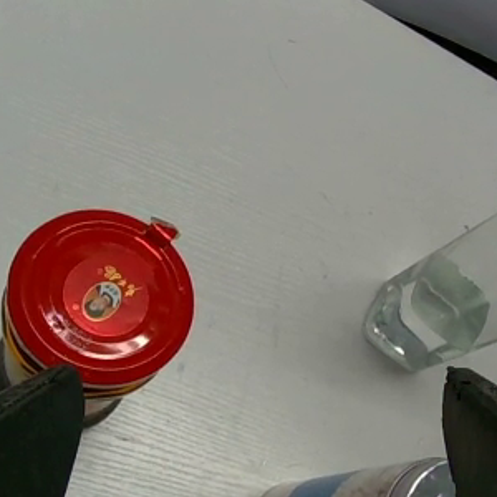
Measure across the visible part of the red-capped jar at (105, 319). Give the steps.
True span ≈ 6.4 cm
Edge pixels: (2, 301), (186, 334)
Span in the image = sqrt((186 - 2)^2 + (334 - 301)^2) = 187 px
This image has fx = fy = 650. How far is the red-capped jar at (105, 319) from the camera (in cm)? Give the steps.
Distance = focal length * true span / span in the image = 650 * 6.4 / 187 = 22.2 cm
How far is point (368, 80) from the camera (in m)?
0.51
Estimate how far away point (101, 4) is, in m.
0.43
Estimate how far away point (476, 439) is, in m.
0.12
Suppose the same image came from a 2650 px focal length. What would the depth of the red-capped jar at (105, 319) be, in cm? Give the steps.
Distance = focal length * true span / span in the image = 2650 * 6.4 / 187 = 90.7 cm
